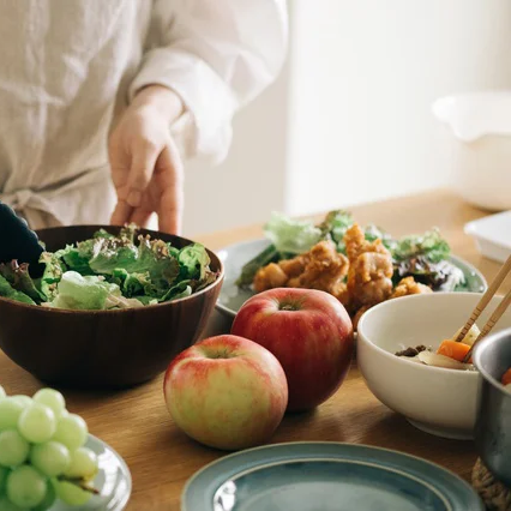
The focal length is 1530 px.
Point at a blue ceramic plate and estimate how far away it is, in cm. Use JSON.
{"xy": [259, 246], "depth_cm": 154.3}
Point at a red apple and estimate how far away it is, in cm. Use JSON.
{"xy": [226, 392], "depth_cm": 113.0}
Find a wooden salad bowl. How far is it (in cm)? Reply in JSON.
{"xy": [92, 331], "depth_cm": 118.9}
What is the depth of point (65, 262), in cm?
129.8
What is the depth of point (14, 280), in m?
1.256
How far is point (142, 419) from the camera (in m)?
1.199
